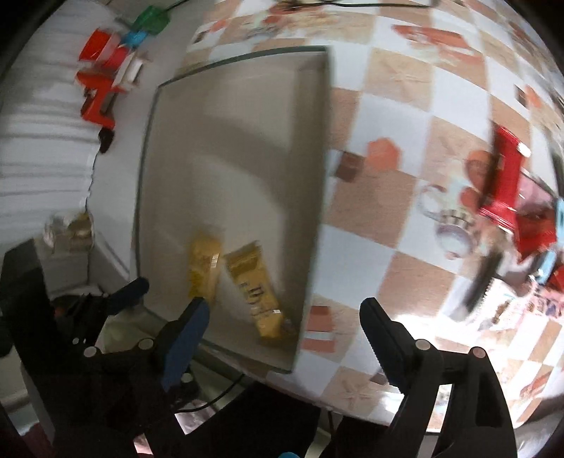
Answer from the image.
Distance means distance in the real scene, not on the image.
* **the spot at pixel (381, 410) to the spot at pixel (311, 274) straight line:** 19 cm.
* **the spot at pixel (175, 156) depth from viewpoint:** 21 cm.
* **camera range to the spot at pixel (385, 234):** 16 cm.
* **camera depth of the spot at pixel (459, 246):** 14 cm.
